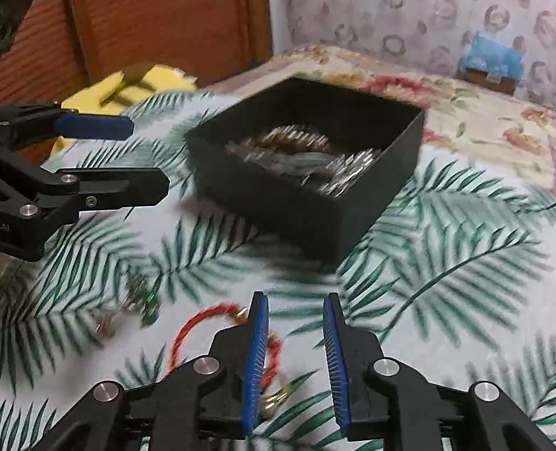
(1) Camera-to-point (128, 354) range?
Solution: 16.5 centimetres
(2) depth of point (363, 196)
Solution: 17.8 centimetres
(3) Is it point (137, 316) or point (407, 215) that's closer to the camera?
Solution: point (137, 316)
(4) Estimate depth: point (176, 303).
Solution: 18.8 centimetres
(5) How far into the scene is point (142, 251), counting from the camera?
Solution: 22.2 centimetres
